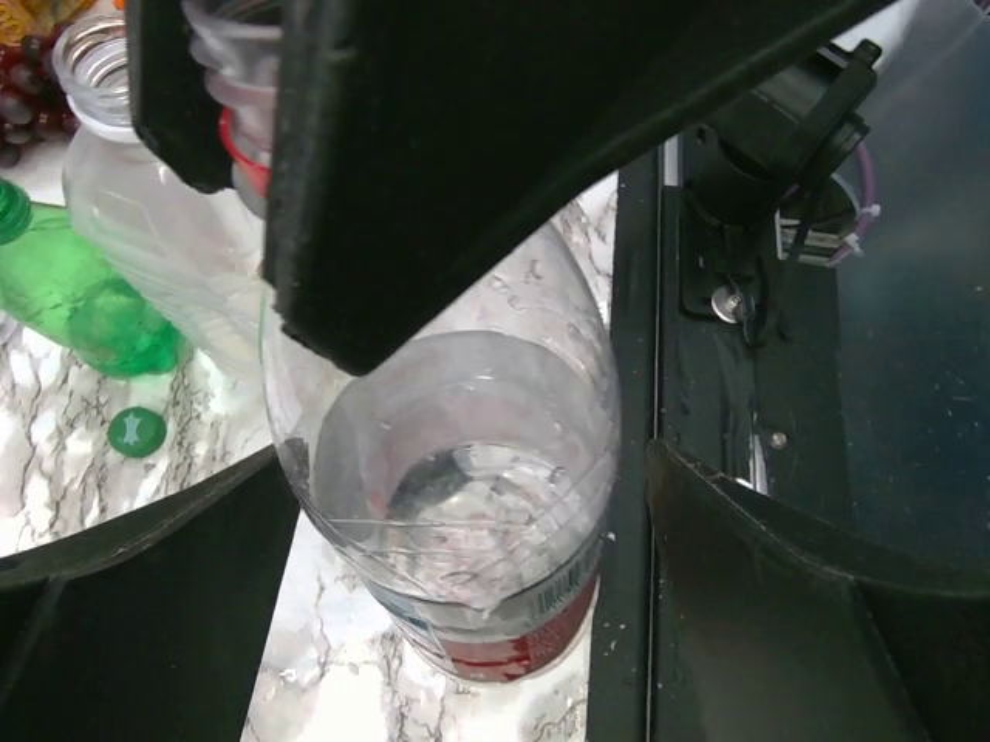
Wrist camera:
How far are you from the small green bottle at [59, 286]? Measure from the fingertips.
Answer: It's 250 mm.
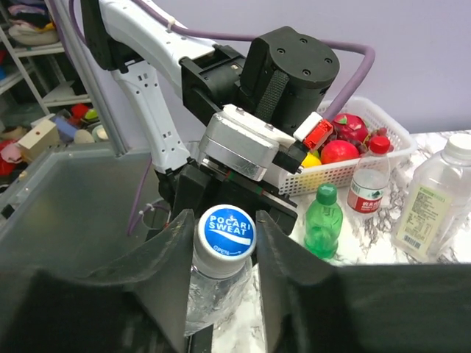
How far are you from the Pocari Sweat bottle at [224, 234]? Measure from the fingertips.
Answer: It's 21 mm.
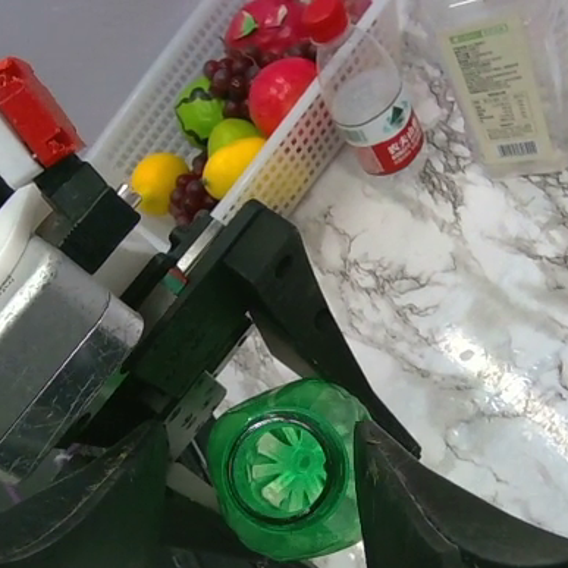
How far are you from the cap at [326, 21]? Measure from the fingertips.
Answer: It's 371 mm.
